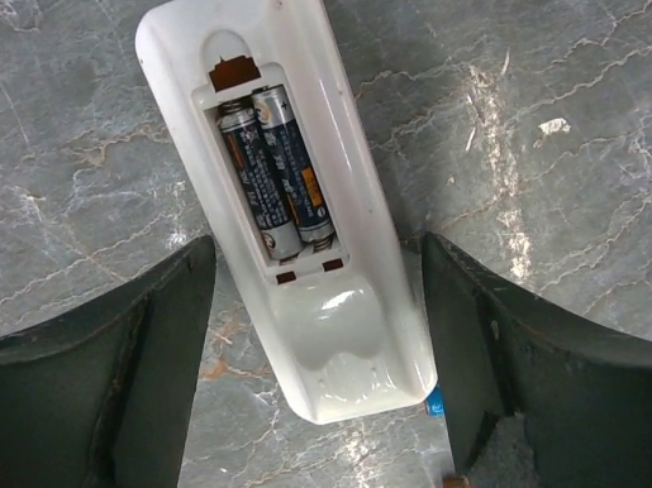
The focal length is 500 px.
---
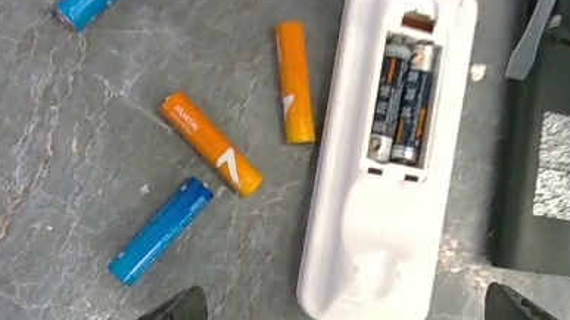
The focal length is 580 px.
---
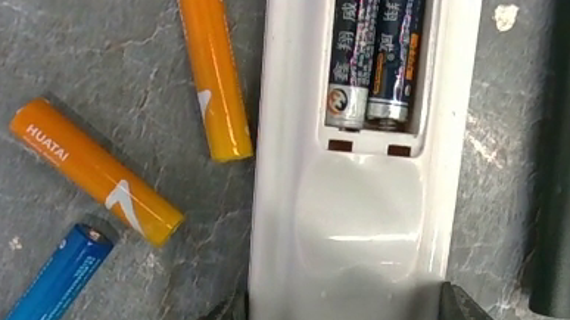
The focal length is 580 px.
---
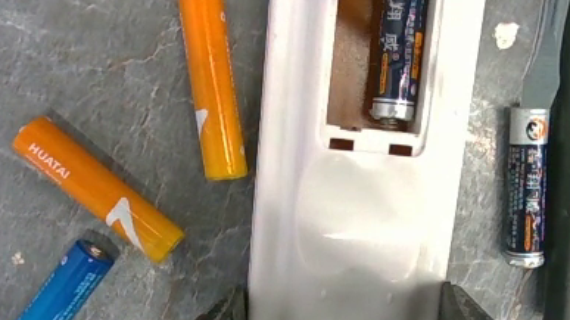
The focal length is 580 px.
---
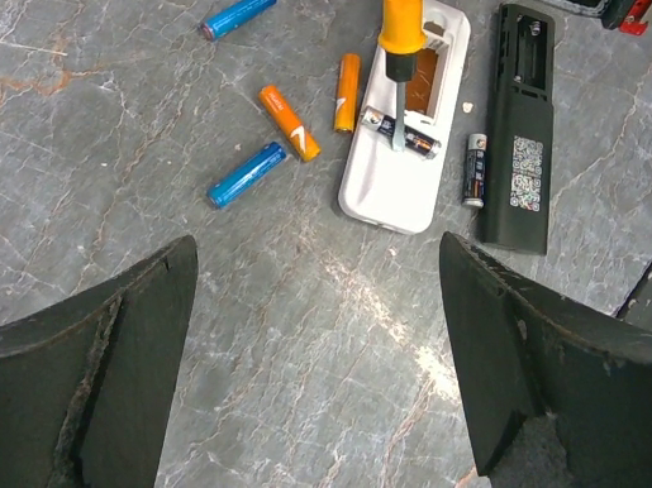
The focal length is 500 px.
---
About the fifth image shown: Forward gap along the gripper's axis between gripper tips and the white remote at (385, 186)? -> roughly 3.1 inches
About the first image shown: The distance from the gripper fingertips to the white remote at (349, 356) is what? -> roughly 1.3 inches
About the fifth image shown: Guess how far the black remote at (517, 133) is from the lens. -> roughly 11.0 inches
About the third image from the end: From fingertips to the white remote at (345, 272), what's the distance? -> roughly 0.5 inches
